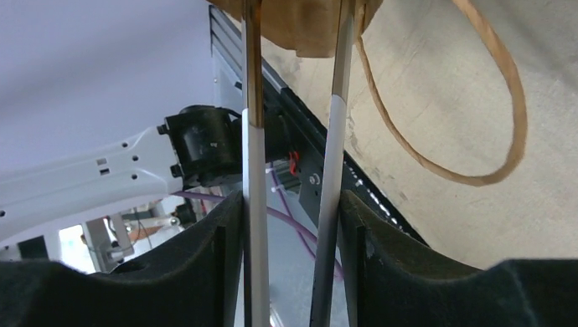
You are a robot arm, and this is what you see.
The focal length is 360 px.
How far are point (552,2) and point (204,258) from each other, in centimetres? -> 19.2 centimetres
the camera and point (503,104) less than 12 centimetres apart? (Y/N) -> N
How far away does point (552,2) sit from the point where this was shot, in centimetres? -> 16.5 centimetres
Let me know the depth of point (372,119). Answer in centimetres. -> 31.3 centimetres
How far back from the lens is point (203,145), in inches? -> 15.0 inches
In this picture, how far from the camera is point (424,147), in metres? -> 0.267 metres
